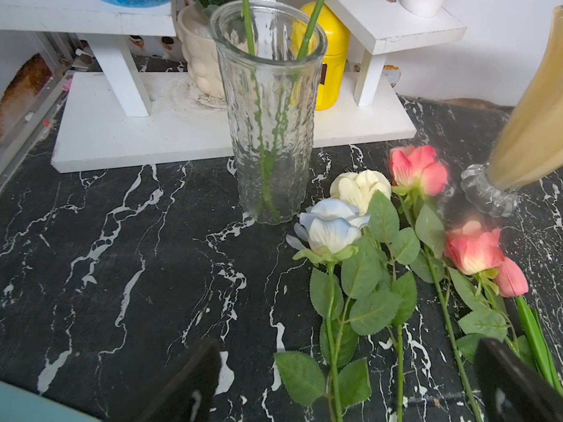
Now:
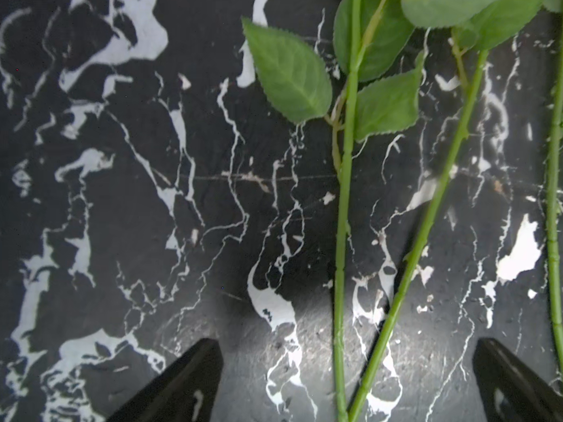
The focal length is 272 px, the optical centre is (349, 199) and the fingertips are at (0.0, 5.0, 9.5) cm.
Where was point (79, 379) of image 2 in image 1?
out of view
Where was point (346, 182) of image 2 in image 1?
out of view
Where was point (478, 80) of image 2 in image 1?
[401, 342]
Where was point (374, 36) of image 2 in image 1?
[341, 341]
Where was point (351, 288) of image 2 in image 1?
out of view
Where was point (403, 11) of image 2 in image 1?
[352, 328]
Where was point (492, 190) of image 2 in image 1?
[434, 406]
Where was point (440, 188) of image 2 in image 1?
[399, 420]
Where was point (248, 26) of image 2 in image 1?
[275, 354]
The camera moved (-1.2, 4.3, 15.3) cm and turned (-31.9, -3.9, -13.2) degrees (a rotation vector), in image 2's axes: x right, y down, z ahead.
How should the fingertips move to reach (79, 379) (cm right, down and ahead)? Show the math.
In image 1: out of view, so can't triangulate
Depth ≈ 11.7 cm
Right of the camera ≈ -11.7 cm
Down from the camera ≈ 7.3 cm
Offset = (right, down, depth) - fingertips = (-11.7, 7.3, 11.7) - (0.0, 5.0, 9.5) = (-11.7, 2.3, 2.2) cm
If I closed now, would that point be between the fingertips? no
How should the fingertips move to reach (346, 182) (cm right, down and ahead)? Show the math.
In image 1: out of view, so can't triangulate
Depth ≈ 13.8 cm
Right of the camera = (x - centre x) · depth / focal length = (346 - 349) · 13.8 / 272 = -0.2 cm
Down from the camera = (y - centre y) · depth / focal length = (182 - 199) · 13.8 / 272 = -0.9 cm
Offset = (right, down, depth) - fingertips = (-0.2, -0.9, 13.8) - (0.0, 5.0, 9.5) = (-0.2, -5.9, 4.3) cm
If I closed now, would that point be between the fingertips? no
